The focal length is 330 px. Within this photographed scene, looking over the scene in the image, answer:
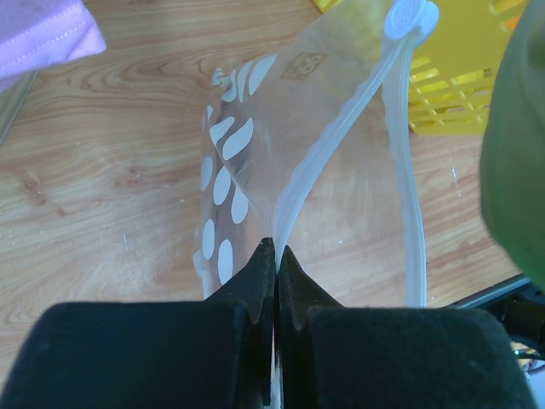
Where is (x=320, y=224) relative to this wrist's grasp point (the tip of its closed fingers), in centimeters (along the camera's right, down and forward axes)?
(5.2, 0.2, 25.2)

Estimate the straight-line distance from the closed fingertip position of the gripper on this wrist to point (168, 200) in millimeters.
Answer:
235

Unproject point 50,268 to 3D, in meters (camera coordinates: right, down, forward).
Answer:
(-0.226, 0.061, 0.327)

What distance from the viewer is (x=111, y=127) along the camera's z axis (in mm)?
334

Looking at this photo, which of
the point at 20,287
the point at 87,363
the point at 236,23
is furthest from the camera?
the point at 236,23

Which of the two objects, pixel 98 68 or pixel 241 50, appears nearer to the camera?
pixel 98 68

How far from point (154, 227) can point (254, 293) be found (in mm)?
292

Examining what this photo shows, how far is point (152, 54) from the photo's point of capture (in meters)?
0.340

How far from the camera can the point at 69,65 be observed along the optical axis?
1.050ft

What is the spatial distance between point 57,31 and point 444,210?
0.454 m

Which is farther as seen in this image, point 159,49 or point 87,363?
point 159,49

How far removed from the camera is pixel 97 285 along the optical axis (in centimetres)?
33.9

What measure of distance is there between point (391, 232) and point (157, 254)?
285 millimetres

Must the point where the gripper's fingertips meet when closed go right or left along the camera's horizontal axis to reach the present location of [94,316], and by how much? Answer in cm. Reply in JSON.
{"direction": "left", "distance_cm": 1.8}

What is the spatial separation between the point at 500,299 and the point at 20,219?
609 mm

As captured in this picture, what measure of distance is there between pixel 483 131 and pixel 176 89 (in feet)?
1.023

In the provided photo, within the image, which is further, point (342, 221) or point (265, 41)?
point (342, 221)

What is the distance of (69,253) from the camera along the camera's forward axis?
1.084ft

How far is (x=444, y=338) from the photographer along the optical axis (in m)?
0.033

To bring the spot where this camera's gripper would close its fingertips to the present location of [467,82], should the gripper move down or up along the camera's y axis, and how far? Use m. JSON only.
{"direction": "up", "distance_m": 0.129}

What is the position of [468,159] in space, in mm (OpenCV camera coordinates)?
(264, -66, 456)

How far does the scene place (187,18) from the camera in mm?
347

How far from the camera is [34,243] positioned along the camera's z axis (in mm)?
322

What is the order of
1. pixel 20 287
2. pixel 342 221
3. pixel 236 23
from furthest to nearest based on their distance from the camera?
1. pixel 342 221
2. pixel 236 23
3. pixel 20 287

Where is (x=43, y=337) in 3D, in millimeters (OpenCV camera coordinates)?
(-23, 13, 32)

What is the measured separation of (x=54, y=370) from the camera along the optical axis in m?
0.030

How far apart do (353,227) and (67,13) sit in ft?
1.148
